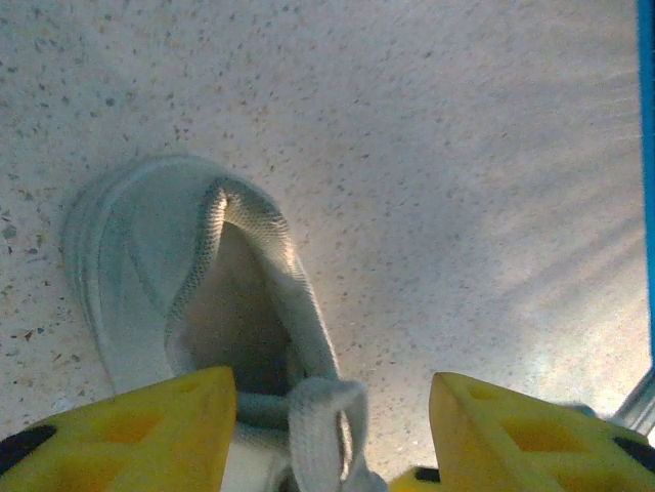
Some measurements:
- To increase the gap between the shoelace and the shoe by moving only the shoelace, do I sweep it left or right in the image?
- Right
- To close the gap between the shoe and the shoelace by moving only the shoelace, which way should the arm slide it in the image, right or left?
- Left
